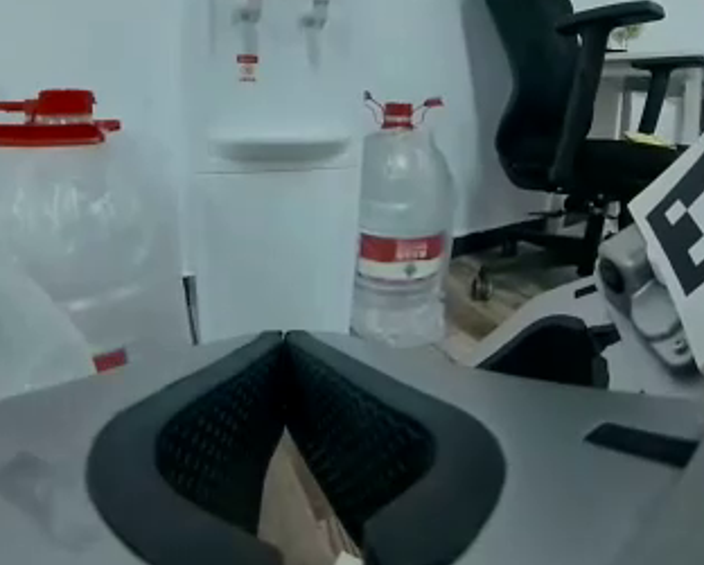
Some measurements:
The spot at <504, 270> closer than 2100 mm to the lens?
Yes.
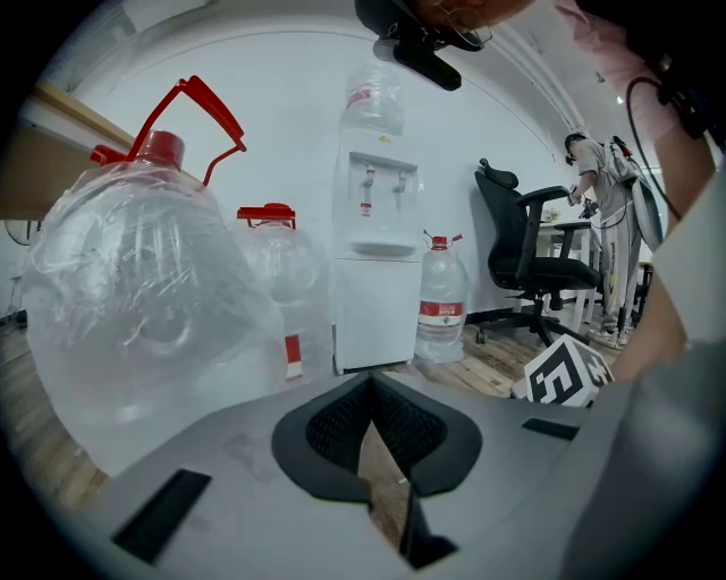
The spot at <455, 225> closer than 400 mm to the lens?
No.
